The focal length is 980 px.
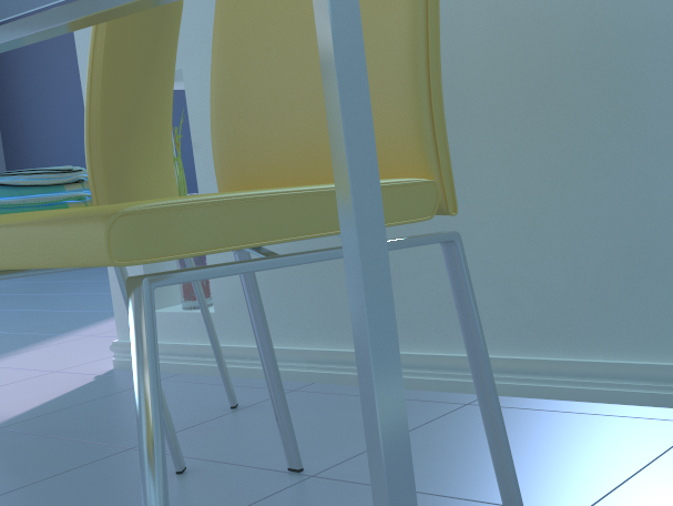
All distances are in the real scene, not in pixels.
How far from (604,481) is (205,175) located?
3.68ft

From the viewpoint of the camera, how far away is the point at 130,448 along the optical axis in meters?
1.55

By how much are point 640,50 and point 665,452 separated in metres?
0.55

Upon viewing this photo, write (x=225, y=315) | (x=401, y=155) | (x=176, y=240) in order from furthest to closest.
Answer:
(x=225, y=315)
(x=401, y=155)
(x=176, y=240)

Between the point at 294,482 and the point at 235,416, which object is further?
the point at 235,416

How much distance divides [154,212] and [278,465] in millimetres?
701

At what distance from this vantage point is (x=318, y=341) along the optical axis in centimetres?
184

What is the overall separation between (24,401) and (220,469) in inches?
31.9

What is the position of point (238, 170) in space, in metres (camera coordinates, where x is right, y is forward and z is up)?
(-0.12, 1.19, 0.10)

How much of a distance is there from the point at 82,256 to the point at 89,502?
26.6 inches

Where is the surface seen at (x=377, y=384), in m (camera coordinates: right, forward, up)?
(0.03, 0.68, -0.09)

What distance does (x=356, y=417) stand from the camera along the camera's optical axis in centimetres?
155

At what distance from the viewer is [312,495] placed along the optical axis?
1.21m

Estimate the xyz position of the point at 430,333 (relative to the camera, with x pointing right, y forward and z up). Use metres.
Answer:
(0.16, 1.66, -0.14)

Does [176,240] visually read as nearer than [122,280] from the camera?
Yes

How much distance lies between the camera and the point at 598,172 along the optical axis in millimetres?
1403

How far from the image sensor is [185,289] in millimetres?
2100

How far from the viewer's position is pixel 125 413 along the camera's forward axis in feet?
5.90

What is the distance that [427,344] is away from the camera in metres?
1.66

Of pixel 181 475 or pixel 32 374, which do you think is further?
pixel 32 374

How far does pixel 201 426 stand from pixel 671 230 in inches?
31.8

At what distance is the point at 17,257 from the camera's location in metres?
0.79

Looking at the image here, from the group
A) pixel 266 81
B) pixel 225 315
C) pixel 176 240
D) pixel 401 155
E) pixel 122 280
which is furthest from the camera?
pixel 225 315
